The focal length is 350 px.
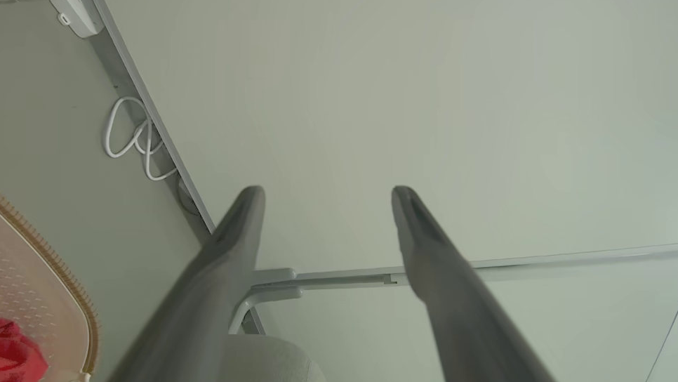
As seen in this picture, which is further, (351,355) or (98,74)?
(351,355)

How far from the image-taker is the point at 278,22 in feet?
1.851

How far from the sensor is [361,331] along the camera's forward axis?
3.485ft

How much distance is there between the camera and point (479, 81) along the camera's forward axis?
60.0 cm

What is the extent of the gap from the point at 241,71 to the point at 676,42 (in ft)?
2.480

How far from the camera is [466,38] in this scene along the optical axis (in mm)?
560

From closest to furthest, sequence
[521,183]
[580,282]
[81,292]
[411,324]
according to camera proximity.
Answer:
[81,292], [521,183], [580,282], [411,324]

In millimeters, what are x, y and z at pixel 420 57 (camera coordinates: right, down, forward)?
(142, -234, 583)

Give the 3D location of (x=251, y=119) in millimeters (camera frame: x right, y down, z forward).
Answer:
(-174, -144, 675)

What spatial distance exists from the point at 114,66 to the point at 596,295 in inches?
49.73

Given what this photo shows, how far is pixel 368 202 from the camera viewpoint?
777mm

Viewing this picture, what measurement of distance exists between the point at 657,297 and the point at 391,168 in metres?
0.801

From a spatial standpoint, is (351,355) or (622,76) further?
(351,355)

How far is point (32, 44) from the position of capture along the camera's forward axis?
509mm

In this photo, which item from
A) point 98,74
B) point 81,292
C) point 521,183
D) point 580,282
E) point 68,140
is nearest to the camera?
point 81,292

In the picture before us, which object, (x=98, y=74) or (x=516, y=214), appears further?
(x=516, y=214)

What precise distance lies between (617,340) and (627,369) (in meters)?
0.173

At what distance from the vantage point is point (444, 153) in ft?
2.264

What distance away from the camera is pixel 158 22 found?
0.576 m

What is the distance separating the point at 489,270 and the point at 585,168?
329 millimetres

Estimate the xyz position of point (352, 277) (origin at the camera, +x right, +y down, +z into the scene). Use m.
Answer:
(0.038, 0.233, 0.936)

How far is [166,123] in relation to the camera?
0.694 m

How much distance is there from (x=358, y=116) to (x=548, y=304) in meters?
0.731
